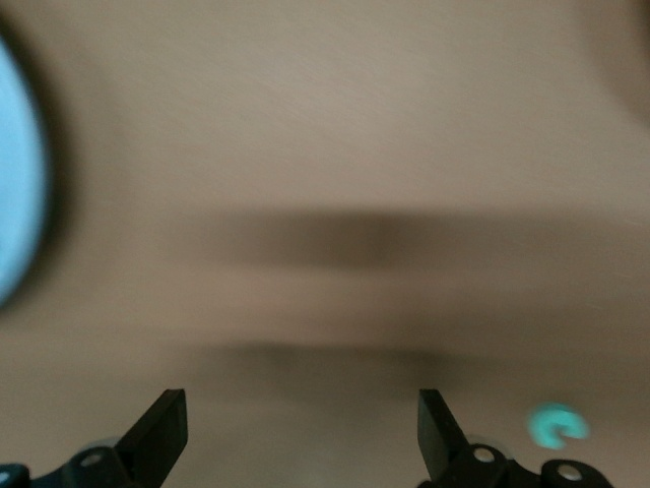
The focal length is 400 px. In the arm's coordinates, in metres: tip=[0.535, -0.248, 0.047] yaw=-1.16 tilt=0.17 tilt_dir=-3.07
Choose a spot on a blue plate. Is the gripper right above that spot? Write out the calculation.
Blue plate: pixel (23, 155)
Going straight down, the gripper lands at: (315, 336)
Error right in the picture ≈ -0.128 m
Error up in the picture ≈ 0.101 m
Picture right, in the arm's axes = (cos(yaw), sin(yaw)) = (cos(-1.16), sin(-1.16)) = (0.399, -0.917)
Picture up, in the arm's axes = (-sin(yaw), cos(yaw)) = (0.917, 0.399)
Move = error right × picture right + error up × picture up = -0.128 × (0.399, -0.917) + 0.101 × (0.917, 0.399) = (0.042, 0.158) m
Target = tip + move = (0.535, -0.248) + (0.042, 0.158) = (0.577, -0.090) m
Distance to move = √(0.042² + 0.158²) = 0.163 m
Lined up (within 0.02 m)? 0.163 ≥ 0.02, so no
